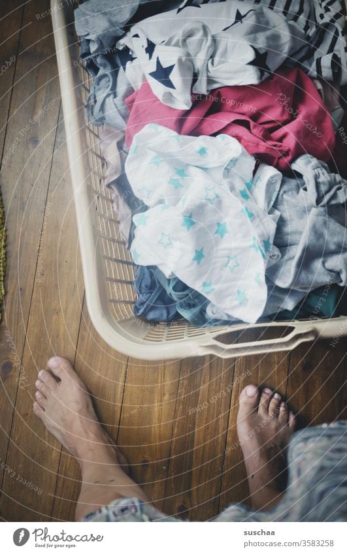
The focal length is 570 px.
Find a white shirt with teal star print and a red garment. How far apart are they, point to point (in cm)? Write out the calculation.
White shirt with teal star print: pixel (204, 215), depth ≈ 88.9 cm
Red garment: pixel (249, 117), depth ≈ 91.8 cm
Gap across the image ≈ 17.8 cm
Depth gap = 91.8 - 88.9 = 2.9 cm
Total distance = √(gap across the image² + depth gap²) = √(17.8² + 2.9²) = 18.0 cm
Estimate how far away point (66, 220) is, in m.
1.058
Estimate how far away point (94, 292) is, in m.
0.863
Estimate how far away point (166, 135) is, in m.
0.907
